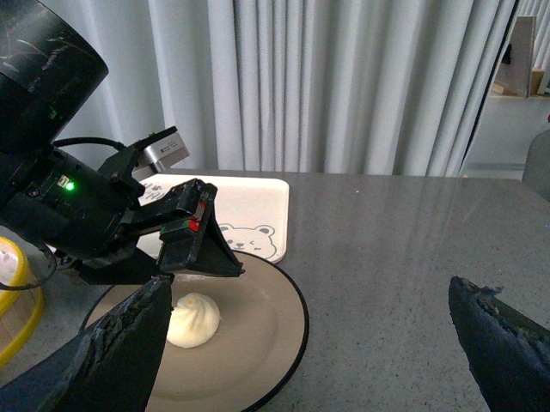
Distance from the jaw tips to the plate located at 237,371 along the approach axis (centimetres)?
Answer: 12.7 cm
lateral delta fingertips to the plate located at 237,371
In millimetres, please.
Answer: Left 44 mm
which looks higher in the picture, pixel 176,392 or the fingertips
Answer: The fingertips
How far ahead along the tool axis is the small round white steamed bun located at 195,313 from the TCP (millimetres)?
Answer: 164 mm
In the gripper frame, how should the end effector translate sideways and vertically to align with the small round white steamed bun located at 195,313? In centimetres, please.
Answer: Left 8.7 cm / down 18.7 cm
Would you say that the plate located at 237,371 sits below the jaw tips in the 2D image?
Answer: Yes
